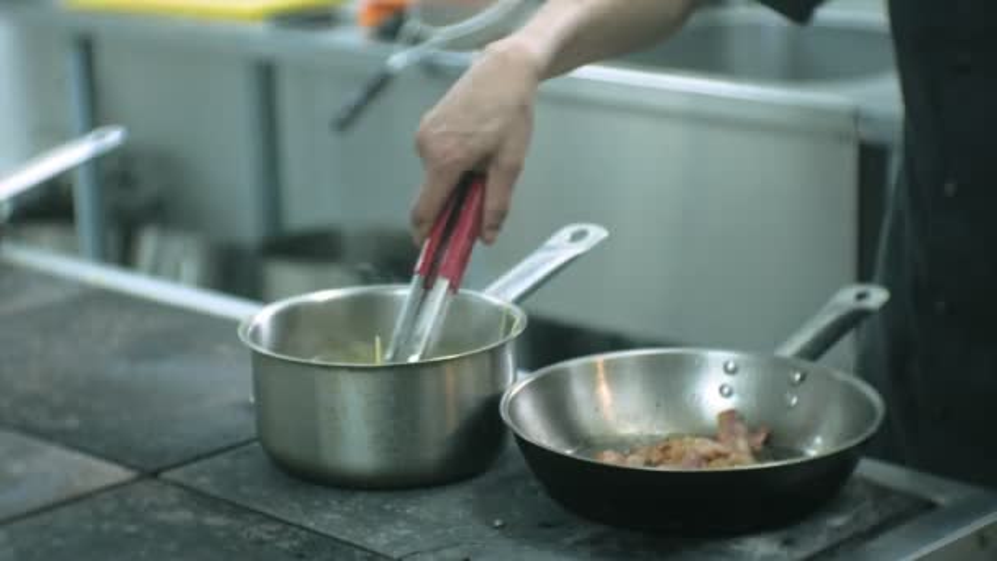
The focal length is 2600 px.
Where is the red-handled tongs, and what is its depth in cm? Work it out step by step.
Location: (438, 271)
Edges: (402, 360), (479, 174)
Size in pixels = √((479 - 402)² + (360 - 174)²) = 201 px
Real size ≈ 13.8 cm
Depth = focal length × real size / size in pixels = 2600 × 13.8 / 201 = 178.5 cm
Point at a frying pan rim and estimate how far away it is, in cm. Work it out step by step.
Location: (699, 350)
Edges: (499, 402), (883, 412)
Size in pixels = √((883 - 499)² + (412 - 402)²) = 384 px
Real size ≈ 26.3 cm
Depth = focal length × real size / size in pixels = 2600 × 26.3 / 384 = 178.1 cm
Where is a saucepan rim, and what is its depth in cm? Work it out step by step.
Location: (369, 366)
Edges: (238, 330), (523, 327)
Size in pixels = √((523 - 238)² + (330 - 327)²) = 285 px
Real size ≈ 20.5 cm
Depth = focal length × real size / size in pixels = 2600 × 20.5 / 285 = 187.0 cm
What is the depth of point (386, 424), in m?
1.746
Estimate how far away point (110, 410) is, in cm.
196.5
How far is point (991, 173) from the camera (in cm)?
194.8
